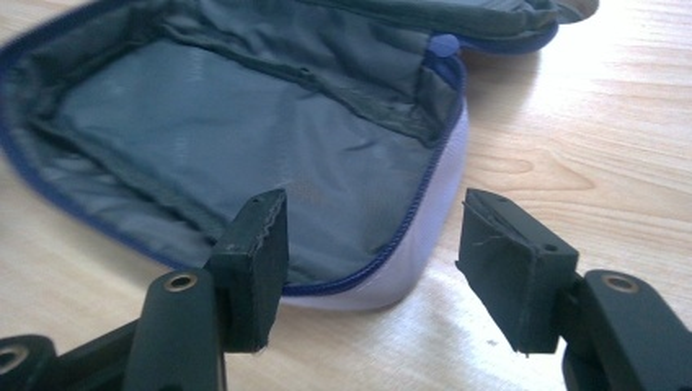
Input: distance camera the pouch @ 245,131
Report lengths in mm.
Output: 178 mm
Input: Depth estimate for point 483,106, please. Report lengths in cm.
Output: 17.8 cm
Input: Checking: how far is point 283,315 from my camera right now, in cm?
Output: 13.8 cm
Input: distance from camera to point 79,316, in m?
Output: 0.146 m
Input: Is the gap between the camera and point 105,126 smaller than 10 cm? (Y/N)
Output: N
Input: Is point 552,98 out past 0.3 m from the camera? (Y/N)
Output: N
